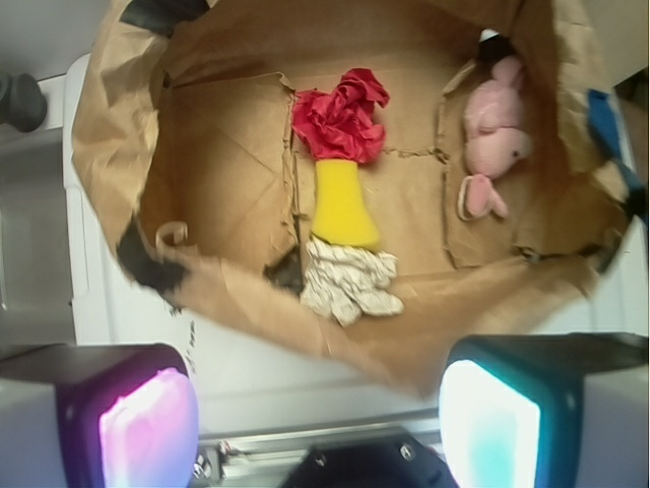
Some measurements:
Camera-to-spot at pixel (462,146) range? approximately 230 mm
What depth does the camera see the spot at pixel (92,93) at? approximately 138 mm
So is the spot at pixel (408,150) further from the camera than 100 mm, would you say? yes
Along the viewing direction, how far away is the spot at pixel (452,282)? approximately 227 mm
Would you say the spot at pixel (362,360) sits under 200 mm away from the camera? yes
